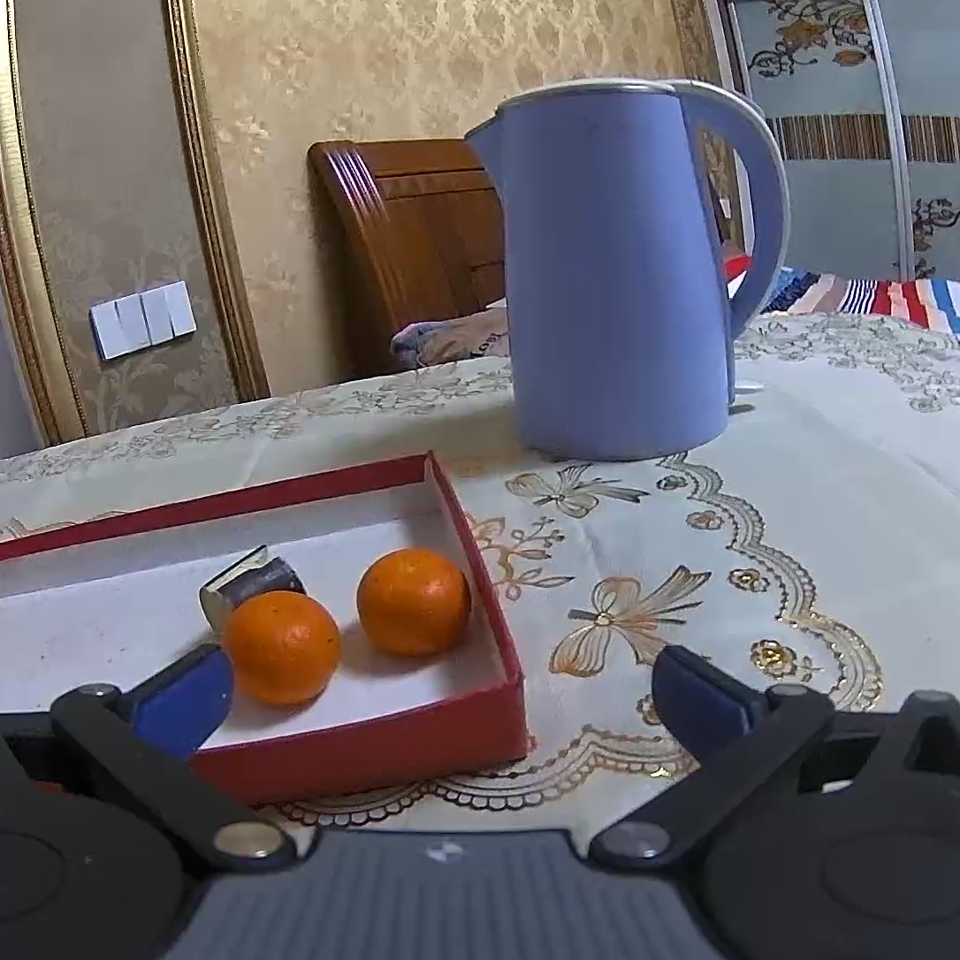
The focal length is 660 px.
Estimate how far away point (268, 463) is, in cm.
48.6
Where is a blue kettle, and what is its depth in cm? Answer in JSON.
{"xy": [625, 323], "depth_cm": 36.9}
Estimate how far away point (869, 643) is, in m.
0.203
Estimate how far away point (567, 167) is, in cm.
34.6
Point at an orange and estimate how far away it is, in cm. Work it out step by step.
Pixel: (414, 598)
Opposite edges: (357, 602), (470, 602)
Span in the image = 470 - 357 = 113 px
Actual span ~ 4.2 cm
Depth = focal length * actual span / span in the image = 660 * 4.2 / 113 = 24.5 cm
